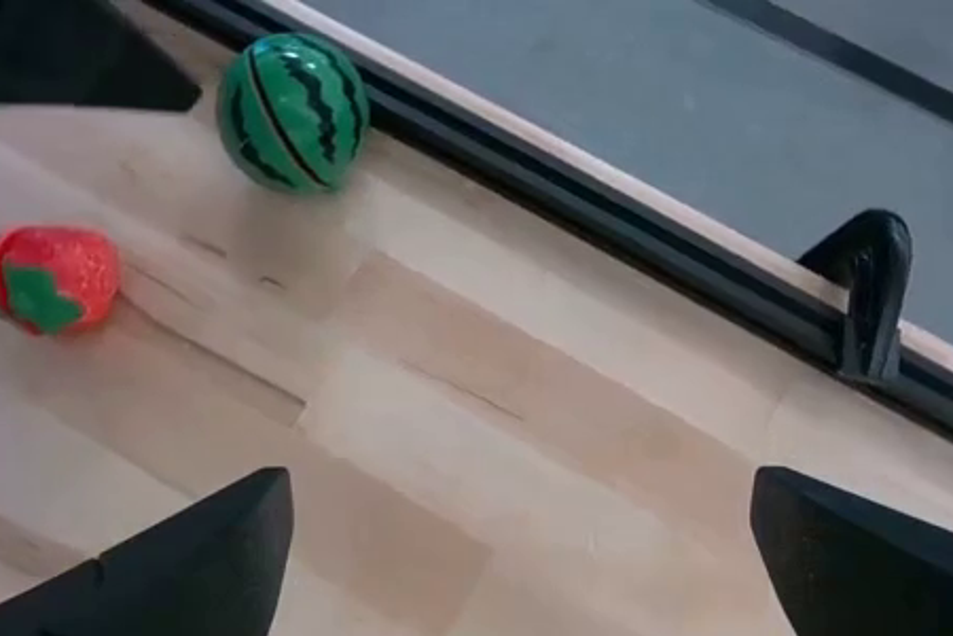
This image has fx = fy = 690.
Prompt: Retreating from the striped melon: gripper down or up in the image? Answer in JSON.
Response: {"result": "down"}

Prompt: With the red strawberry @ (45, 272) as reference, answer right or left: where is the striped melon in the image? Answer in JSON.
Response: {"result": "right"}

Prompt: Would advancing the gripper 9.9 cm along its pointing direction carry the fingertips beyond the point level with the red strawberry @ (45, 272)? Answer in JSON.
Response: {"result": false}

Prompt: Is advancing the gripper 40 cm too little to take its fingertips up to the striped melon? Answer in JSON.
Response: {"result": false}

